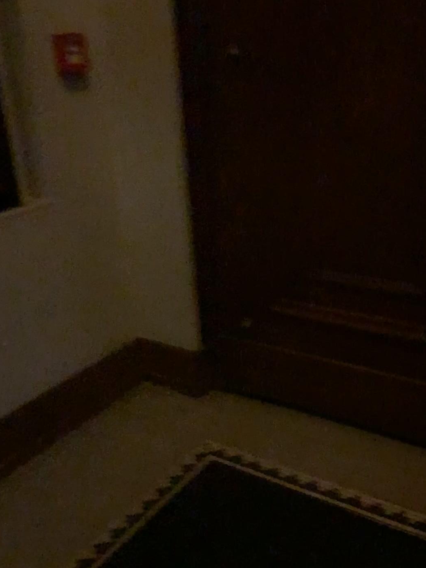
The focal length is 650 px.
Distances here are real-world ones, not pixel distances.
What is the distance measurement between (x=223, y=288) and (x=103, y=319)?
1.85 feet

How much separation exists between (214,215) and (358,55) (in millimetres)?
869

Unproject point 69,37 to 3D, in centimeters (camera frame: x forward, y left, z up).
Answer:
(249, 54, 94)

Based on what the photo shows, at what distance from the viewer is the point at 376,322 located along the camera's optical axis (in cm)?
244

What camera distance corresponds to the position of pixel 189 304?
2875 mm

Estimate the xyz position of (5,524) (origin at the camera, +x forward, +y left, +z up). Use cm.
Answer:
(221, 71, -83)

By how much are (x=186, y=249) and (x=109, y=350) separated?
618 millimetres

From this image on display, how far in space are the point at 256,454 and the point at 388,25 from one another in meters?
1.59

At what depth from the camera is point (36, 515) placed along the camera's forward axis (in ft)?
7.37

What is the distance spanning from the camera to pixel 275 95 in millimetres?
2368

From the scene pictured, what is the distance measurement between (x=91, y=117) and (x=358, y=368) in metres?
1.46

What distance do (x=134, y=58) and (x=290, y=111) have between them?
26.8 inches

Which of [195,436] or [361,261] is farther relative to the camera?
[195,436]

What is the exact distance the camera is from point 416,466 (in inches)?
93.6

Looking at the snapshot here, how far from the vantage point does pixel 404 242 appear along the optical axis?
2.29 metres

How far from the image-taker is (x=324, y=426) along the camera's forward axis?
2.64m

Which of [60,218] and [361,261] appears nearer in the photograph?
[361,261]

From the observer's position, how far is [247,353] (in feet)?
9.28

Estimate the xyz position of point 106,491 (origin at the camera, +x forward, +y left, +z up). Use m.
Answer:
(2.36, 0.39, -0.76)

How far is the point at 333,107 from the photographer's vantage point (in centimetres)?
227

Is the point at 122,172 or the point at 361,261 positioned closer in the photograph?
the point at 361,261
